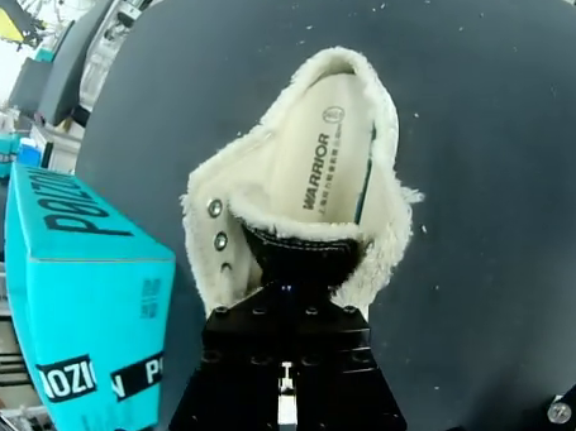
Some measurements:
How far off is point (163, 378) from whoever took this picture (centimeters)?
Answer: 26.4 centimeters
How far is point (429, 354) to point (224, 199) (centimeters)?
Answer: 17.2 centimeters
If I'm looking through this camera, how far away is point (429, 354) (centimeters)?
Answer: 15.3 centimeters
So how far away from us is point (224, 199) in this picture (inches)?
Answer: 4.9 inches
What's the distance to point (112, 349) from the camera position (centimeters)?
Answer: 19.4 centimeters
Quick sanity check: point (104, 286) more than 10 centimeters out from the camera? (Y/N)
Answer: Y
